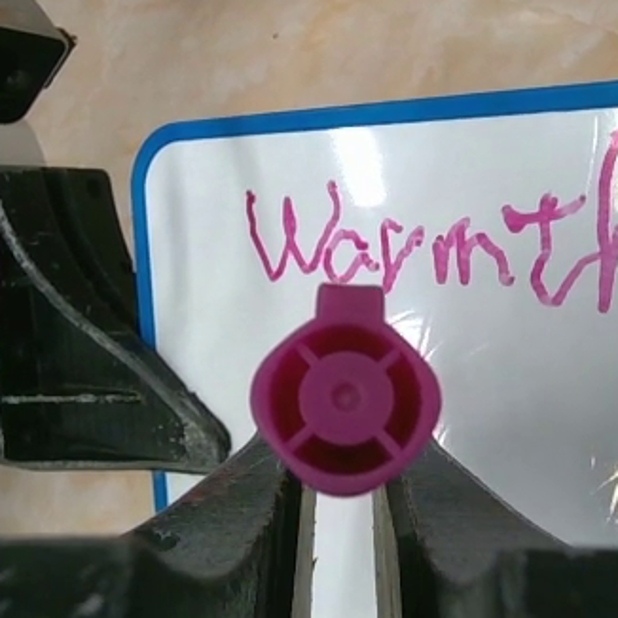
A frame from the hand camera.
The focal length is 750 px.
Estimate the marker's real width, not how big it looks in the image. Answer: 0.017 meters.
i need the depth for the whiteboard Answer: 0.172 meters.
